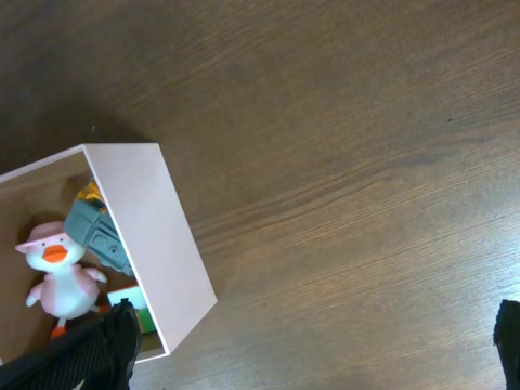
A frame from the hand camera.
Aligning the TCP with the pink hat at pixel x=48, y=229 requires a shift to the left.
The axial distance from the jaws to the pink hat at pixel x=48, y=229 is 0.245 m.
